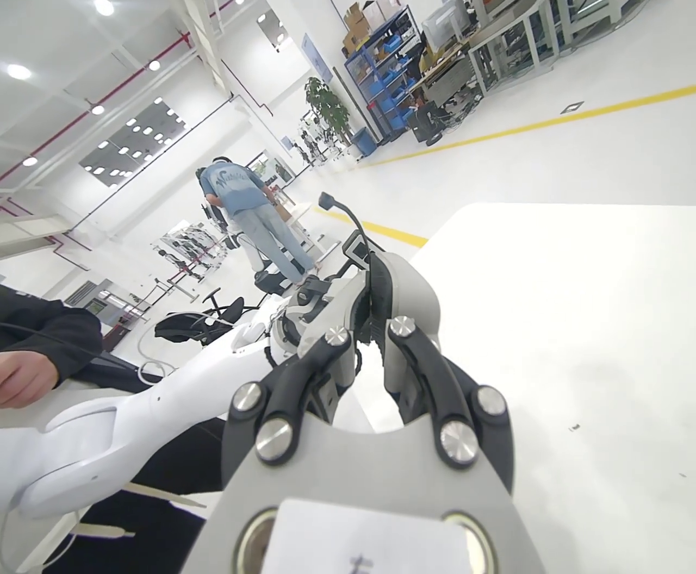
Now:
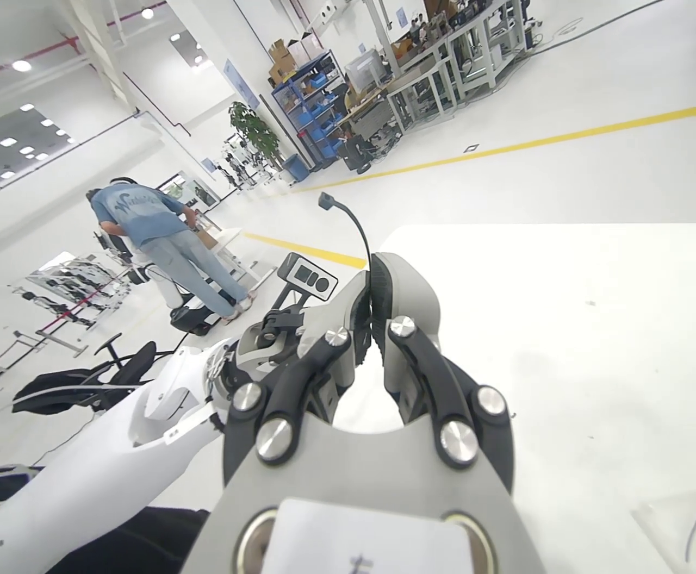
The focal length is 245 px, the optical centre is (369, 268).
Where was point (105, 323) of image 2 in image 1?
[210, 278]
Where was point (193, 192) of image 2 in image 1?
[274, 169]
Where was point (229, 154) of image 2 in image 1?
[304, 131]
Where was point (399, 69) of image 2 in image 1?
[487, 16]
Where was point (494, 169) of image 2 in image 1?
[603, 132]
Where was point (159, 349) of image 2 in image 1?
[246, 304]
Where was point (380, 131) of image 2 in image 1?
[457, 94]
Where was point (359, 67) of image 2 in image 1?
[438, 21]
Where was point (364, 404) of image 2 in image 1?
hidden
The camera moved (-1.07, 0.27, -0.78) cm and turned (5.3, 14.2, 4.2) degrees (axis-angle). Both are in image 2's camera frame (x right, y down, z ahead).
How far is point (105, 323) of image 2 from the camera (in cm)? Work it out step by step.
In image 1: (210, 278)
Lens distortion: small
Corrected for the turn = (210, 278) rotated by (-5.3, -14.2, -4.2) degrees = (104, 323)
Shift in x = 104 - 105 = -1 px, too small to triangulate
Depth by eye: about 438.0 cm
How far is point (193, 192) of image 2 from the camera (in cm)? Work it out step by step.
In image 1: (274, 169)
Lens distortion: small
Corrected for the turn = (274, 169) rotated by (-5.3, -14.2, -4.2) degrees = (192, 193)
Shift in x = 192 - 193 = -1 px, too small to triangulate
Depth by eye: about 601.0 cm
